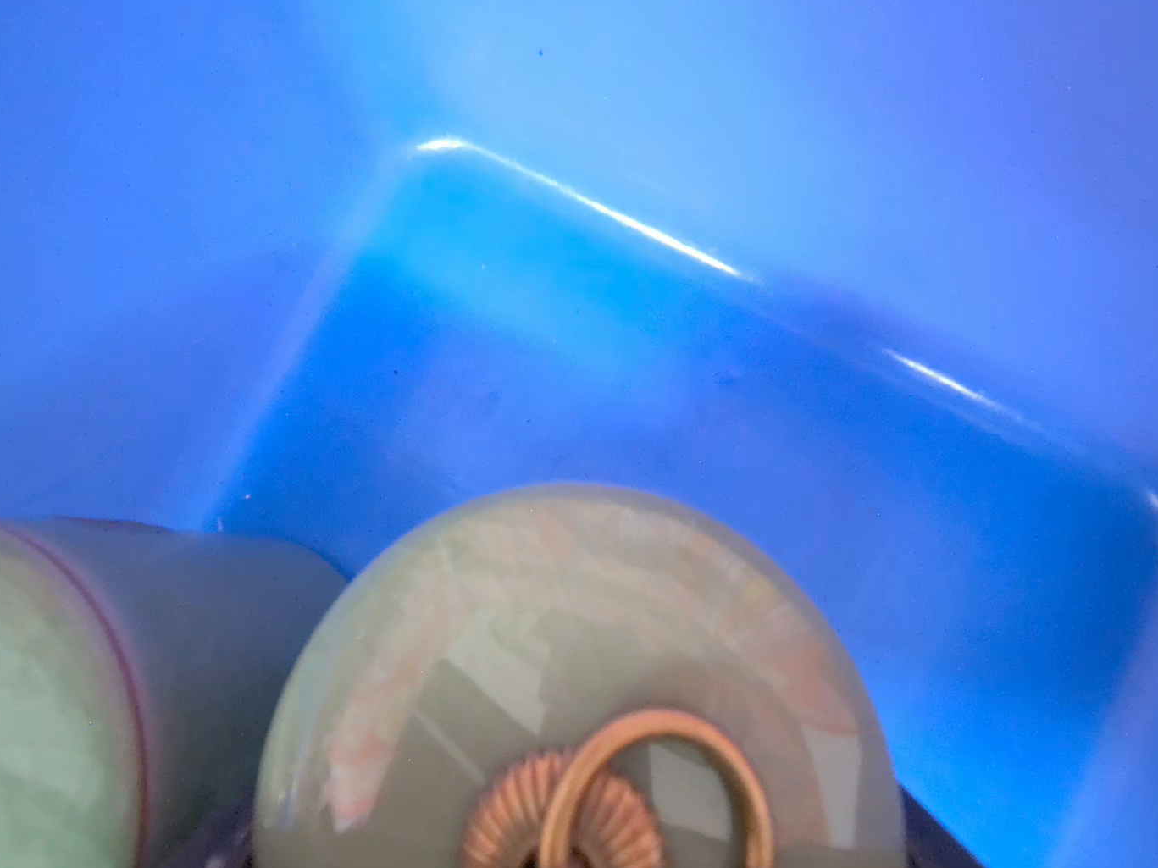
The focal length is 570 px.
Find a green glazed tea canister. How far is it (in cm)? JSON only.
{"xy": [579, 768], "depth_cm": 5.9}
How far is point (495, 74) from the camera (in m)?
0.155
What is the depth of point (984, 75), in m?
0.097
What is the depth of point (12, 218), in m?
0.120
